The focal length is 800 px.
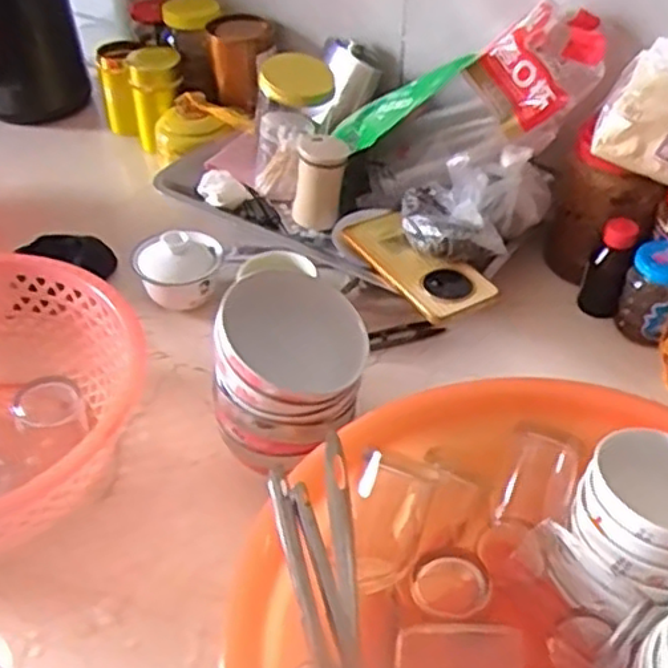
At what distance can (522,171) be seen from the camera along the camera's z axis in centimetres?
77.3

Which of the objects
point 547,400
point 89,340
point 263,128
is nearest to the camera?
point 547,400

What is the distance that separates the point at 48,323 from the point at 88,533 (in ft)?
0.711

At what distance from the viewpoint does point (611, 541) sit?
479mm

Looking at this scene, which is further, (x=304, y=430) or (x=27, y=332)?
(x=27, y=332)

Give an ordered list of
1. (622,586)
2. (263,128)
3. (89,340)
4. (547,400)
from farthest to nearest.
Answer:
(263,128)
(89,340)
(547,400)
(622,586)

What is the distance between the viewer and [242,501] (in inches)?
24.82

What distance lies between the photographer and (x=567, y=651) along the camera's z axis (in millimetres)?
479

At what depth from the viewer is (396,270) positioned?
2.533 ft

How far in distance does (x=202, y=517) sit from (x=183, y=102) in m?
0.539

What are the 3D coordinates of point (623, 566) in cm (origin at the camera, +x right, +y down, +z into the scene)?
(17.5, 14.1, 47.8)

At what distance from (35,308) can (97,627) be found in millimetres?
308

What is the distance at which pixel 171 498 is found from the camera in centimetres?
64.9

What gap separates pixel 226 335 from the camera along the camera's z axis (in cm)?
59.0

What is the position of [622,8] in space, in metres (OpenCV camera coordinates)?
(0.278, -0.314, 0.769)

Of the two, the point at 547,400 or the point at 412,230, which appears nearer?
the point at 547,400

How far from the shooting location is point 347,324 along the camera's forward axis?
1.952 feet

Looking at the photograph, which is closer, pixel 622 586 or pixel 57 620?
pixel 622 586

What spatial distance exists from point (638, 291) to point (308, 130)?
0.374m

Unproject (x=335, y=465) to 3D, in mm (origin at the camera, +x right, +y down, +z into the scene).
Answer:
(1, 84, 508)

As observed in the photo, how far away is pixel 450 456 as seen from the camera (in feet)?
1.831

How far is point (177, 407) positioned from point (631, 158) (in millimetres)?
472

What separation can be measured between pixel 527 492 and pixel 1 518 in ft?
1.172
